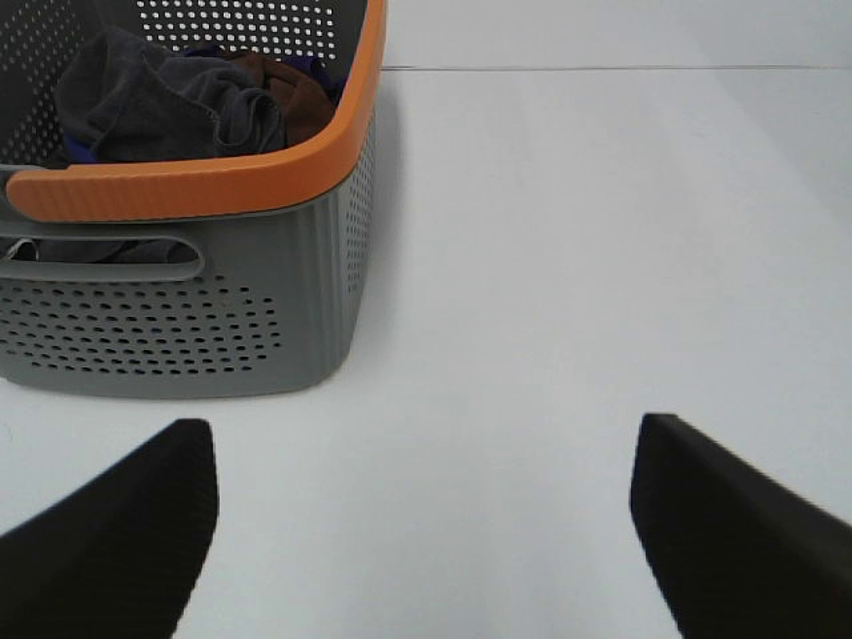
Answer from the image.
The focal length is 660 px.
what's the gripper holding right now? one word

Nothing

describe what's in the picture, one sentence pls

A perforated grey basket with an orange rim and crumpled dark grey, brown and blue fabric inside sits at the upper left of a mostly empty white surface, with two dark gripper fingers at the bottom edge.

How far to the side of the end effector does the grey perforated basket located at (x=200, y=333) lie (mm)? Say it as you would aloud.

Left: one hundred twenty millimetres.

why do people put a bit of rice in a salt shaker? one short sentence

The rice absorbs moisture so the salt doesn't clump.

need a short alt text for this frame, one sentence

A grey plastic basket with an orange rim holds dark fabric on a white surface.

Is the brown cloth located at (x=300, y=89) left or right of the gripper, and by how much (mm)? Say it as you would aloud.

Left: eighty-eight millimetres.

